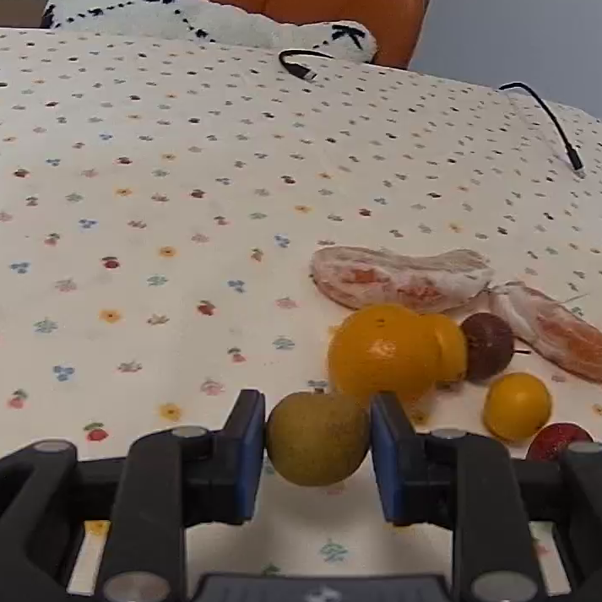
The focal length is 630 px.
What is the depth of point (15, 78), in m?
0.368
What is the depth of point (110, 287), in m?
0.234
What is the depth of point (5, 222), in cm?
24.7
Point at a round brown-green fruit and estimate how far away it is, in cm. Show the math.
Position in the image: (317, 436)
Edge pixels: (317, 391), (317, 486)
Size in pixels = 486 - 391 = 95 px
Actual size ~ 2.3 cm
Depth = focal length * actual size / size in pixels = 630 * 2.3 / 95 = 15.3 cm
